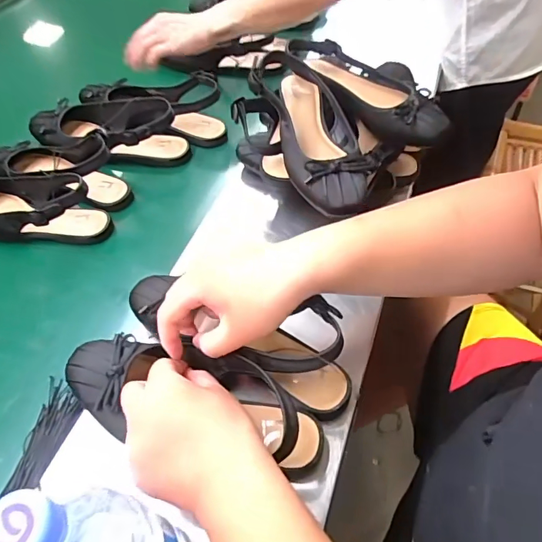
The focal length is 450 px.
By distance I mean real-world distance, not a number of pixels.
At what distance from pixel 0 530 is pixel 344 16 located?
44.22 inches

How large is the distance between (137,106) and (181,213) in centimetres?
18.7

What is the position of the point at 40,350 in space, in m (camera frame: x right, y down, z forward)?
(-0.255, 0.087, 0.494)

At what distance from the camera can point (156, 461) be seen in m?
0.317

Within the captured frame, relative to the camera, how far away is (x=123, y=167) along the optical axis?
70.6 centimetres

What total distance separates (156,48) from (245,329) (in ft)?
1.744

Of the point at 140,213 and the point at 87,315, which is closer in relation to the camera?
the point at 87,315

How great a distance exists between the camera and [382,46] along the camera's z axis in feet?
3.645

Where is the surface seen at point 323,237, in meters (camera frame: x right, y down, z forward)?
(0.045, -0.029, 0.389)

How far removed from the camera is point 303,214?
22.90 inches

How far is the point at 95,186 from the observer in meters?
0.652

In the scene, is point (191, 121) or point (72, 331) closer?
point (72, 331)

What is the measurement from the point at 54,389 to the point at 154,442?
203 millimetres

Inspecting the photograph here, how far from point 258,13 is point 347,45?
534 millimetres

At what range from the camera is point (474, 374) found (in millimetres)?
570

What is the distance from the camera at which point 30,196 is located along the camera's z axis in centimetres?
64.4

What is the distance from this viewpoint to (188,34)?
2.334 feet

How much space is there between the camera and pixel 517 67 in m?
0.785

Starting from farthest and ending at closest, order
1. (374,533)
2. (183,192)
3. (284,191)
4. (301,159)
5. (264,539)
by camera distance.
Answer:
(374,533)
(183,192)
(284,191)
(301,159)
(264,539)

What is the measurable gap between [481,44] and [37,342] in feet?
2.646

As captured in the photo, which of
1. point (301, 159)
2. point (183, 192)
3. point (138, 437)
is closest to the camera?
point (138, 437)

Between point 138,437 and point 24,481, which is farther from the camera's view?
point 24,481

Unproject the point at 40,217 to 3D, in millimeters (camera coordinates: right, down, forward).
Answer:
(-286, -66, 554)
